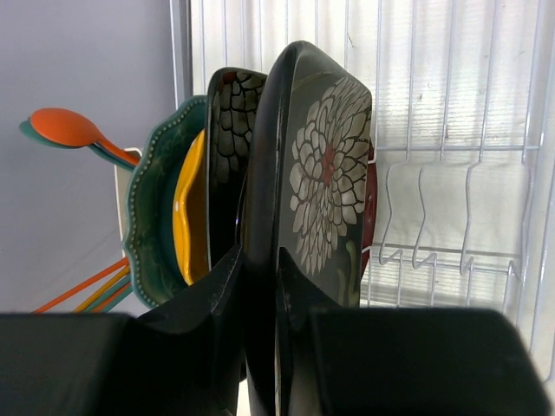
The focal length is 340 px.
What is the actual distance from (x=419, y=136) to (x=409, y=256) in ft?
0.397

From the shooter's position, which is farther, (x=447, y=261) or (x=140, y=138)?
(x=140, y=138)

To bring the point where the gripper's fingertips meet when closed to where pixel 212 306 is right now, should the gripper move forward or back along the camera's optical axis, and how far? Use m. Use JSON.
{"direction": "back", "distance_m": 0.068}

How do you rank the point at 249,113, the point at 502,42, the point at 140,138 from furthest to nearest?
the point at 140,138 → the point at 502,42 → the point at 249,113

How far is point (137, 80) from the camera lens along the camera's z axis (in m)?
0.382

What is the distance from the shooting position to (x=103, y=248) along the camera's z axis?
14.02 inches

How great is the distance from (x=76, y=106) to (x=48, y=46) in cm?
5.2

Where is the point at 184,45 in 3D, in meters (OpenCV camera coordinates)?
(-0.111, -0.207, 0.415)

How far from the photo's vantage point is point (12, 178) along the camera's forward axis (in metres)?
0.273

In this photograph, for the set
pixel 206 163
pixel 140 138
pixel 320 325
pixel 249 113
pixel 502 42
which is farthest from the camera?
pixel 140 138

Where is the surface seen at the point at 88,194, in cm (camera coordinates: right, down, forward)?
(-18.5, -1.9, 33.6)

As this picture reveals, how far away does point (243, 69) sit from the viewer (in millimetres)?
190

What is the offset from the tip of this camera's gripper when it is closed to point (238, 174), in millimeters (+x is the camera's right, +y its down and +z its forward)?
(-18, -42, 72)

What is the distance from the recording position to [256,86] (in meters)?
0.208

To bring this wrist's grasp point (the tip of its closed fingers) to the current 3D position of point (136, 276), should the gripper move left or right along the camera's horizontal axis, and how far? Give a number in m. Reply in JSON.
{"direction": "left", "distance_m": 0.088}

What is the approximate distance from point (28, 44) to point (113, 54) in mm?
86

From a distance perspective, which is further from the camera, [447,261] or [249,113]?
[447,261]

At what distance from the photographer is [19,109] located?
27.4 centimetres

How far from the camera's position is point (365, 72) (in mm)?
336

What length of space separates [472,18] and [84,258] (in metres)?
0.424

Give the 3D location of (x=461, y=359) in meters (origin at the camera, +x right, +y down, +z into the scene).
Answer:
(0.017, 0.013, 0.030)

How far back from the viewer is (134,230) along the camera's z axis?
22.5 cm

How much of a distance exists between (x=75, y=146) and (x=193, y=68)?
0.688 feet

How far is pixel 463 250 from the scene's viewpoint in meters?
0.326

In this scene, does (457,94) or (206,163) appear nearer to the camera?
(206,163)

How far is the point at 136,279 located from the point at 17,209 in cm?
13.8

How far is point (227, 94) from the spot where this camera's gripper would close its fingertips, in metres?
0.096
